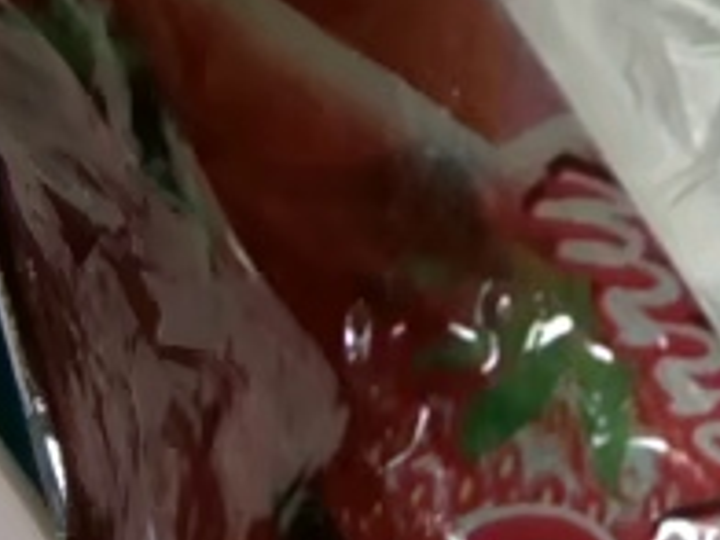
Q1. From where this photo was taken, how far away is the spot at pixel x=516, y=398? A rough figure will do.
A1. 6 cm

Q2. Please report the distance between the lens and the spot at pixel x=163, y=244. A rough figure will do.
A2. 7 cm

Q3. the depth at the spot at pixel x=119, y=178? A rough figure will do.
A3. 7 cm

